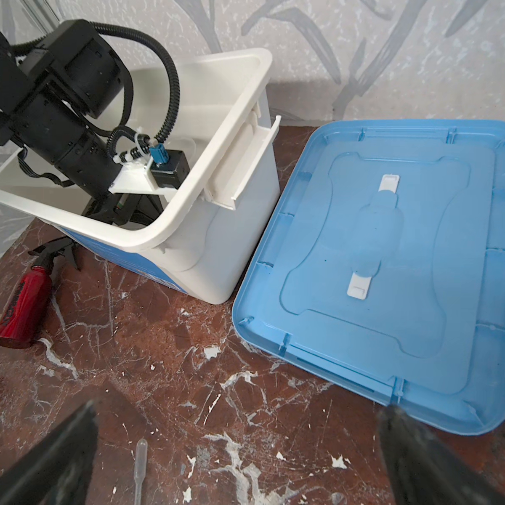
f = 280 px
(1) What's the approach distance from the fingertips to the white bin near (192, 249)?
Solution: Around 168 millimeters
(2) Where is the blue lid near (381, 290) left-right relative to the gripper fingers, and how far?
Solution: Right 156 millimeters
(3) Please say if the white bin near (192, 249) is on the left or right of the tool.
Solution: Left
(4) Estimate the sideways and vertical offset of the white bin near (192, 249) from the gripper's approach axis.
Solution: Left 34 millimeters; down 24 millimeters
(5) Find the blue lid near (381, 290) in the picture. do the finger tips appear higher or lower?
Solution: Lower
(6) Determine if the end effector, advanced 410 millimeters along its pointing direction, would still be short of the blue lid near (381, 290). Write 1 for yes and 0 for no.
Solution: 0
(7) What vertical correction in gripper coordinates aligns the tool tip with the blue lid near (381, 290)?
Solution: Down 77 millimeters
